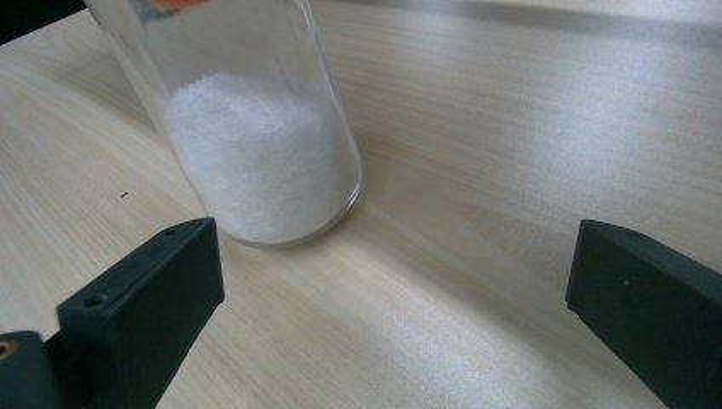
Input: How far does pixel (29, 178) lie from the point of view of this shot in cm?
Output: 19.6 centimeters.
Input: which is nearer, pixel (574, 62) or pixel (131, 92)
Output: Pixel (574, 62).
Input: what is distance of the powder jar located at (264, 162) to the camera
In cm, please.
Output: 10.7 centimeters.
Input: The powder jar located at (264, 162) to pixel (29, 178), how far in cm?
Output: 17.3 centimeters.
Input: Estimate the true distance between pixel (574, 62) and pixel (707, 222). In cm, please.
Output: 10.2 centimeters.
